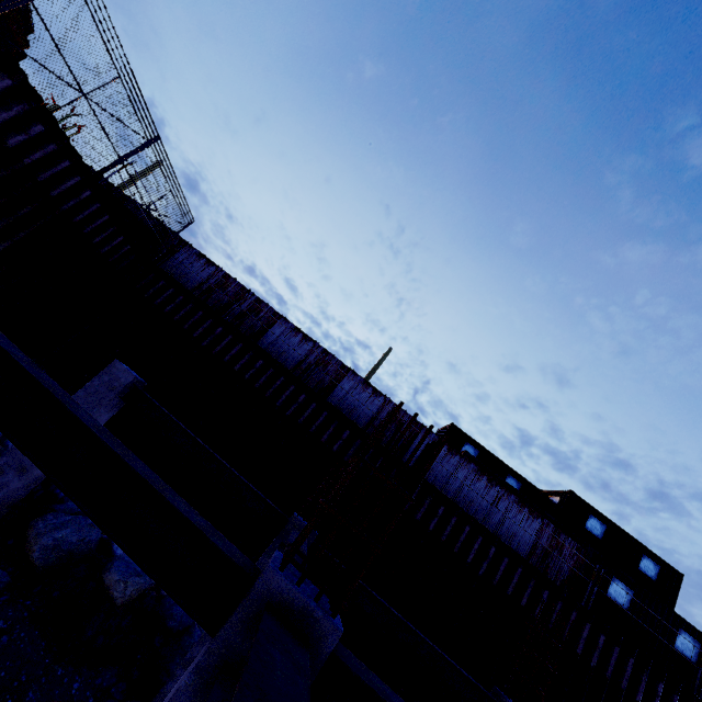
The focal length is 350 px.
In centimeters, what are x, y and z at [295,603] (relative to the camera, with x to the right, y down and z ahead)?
(-35, 158, 219)

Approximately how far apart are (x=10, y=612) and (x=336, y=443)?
8125mm

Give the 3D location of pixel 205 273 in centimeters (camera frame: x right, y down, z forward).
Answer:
(-684, -364, 1653)

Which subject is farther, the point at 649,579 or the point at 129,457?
the point at 649,579

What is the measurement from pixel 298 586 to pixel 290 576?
0.11 metres

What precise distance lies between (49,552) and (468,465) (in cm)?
1340

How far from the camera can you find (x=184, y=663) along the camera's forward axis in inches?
231

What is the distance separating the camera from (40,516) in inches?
300

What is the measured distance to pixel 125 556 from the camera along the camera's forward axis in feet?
23.4

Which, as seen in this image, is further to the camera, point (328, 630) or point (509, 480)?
point (509, 480)

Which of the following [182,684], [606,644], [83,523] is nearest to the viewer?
[182,684]

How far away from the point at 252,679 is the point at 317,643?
3.22 ft

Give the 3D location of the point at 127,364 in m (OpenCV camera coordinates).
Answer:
(-7.75, 0.48, 12.18)

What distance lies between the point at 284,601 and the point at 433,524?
10573mm

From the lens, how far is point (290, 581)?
2.24 meters

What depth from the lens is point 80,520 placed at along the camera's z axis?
23.4 ft

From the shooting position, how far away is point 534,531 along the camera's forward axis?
555 inches

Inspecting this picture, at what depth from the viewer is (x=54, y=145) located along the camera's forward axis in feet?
29.0

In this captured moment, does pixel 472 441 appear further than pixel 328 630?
Yes

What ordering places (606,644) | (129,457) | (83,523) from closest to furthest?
(129,457), (83,523), (606,644)

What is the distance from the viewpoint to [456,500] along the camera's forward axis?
558 inches

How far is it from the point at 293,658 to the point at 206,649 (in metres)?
0.69

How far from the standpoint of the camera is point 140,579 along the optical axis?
22.7ft
